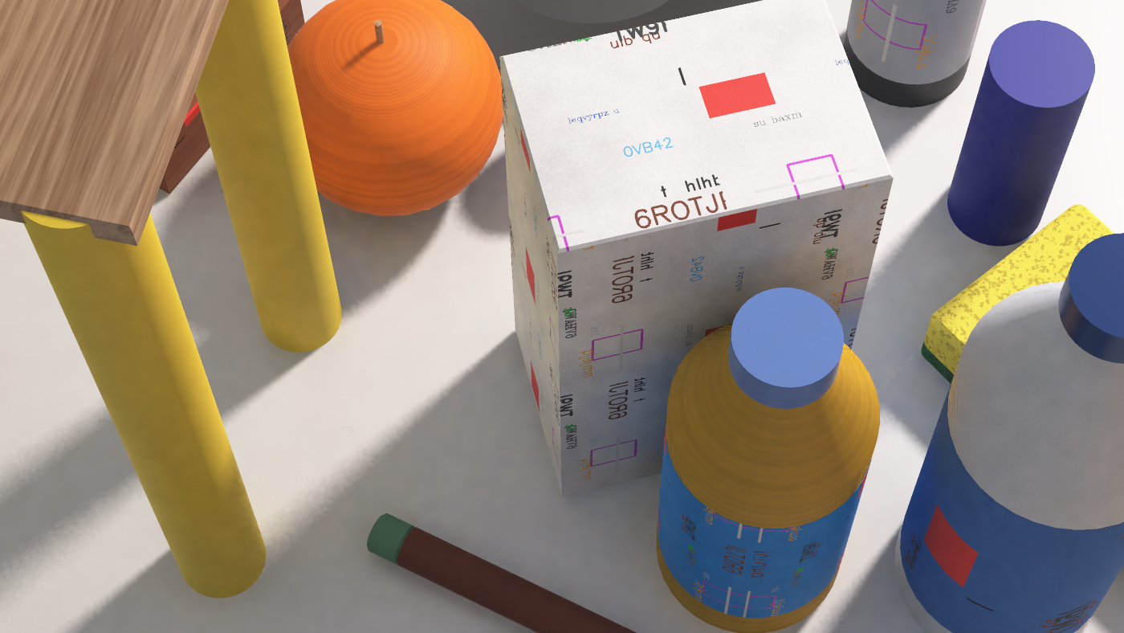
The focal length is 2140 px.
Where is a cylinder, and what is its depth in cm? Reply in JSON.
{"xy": [1020, 131], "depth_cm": 69.0}
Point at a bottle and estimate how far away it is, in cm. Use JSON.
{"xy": [764, 463], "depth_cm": 58.9}
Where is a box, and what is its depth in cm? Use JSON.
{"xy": [676, 209], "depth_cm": 57.1}
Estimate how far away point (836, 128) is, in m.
0.582
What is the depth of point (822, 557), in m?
0.644
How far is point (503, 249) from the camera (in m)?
0.755
